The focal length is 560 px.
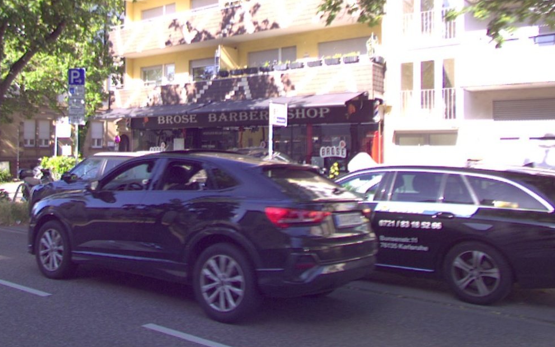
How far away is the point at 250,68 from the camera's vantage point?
21.0 meters

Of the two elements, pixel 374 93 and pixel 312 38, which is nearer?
pixel 374 93

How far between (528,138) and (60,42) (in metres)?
14.1

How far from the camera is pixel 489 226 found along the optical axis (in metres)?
6.24

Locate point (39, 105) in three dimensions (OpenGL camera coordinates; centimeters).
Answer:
(-1571, 433, -3499)

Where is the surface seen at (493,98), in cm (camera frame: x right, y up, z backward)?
(647, 224, -1802)

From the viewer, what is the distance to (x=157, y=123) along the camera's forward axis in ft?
83.3

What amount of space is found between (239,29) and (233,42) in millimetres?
2096

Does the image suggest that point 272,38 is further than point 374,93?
Yes

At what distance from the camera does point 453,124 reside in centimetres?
1794

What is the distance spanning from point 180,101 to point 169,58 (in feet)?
11.0

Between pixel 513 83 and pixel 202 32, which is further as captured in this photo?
pixel 202 32

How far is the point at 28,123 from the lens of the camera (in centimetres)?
3478

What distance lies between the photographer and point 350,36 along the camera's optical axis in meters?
20.6

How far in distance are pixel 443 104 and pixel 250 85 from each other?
682 cm

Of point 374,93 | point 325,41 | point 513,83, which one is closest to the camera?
point 513,83

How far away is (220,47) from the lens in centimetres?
2371

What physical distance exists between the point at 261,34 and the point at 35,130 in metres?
20.5

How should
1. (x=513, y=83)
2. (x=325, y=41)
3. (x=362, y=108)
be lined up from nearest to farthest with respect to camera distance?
(x=513, y=83) < (x=362, y=108) < (x=325, y=41)

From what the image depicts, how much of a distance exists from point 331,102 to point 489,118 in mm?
4829

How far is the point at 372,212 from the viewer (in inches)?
190

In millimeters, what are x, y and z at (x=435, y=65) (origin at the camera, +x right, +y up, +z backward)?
(5056, 3446, -18896)

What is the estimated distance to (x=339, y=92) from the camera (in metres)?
18.8
